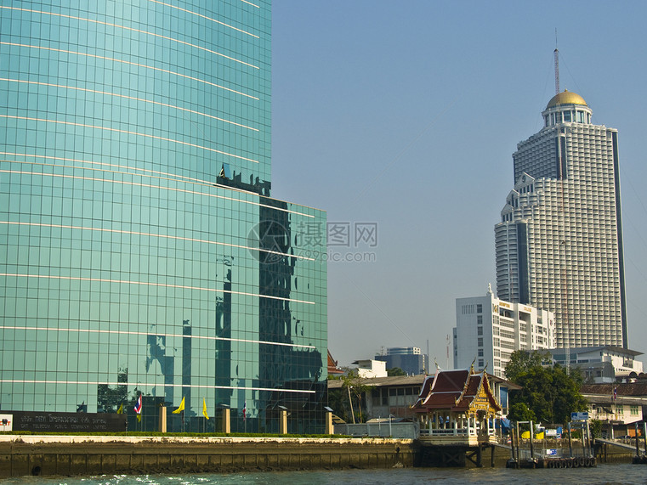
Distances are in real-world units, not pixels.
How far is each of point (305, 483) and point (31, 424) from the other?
88.5 feet

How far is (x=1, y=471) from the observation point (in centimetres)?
6956

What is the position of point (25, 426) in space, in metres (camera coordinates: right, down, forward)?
(-27.25, 16.86, 77.80)

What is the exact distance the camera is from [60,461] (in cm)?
7292

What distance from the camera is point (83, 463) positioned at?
74.1 m

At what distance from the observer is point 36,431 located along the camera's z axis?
77997 mm

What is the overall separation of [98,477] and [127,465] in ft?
15.8

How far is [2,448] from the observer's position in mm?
70491

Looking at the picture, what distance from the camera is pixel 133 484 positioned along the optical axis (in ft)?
214

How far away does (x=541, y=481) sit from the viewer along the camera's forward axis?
75629mm

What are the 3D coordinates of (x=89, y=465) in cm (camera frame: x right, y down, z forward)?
(-2045, 1945, 7438)

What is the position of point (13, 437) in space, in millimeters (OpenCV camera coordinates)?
(-26257, 16445, 71871)

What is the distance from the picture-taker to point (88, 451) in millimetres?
74693

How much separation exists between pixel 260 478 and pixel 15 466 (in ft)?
67.3

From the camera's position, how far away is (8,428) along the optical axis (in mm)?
77528
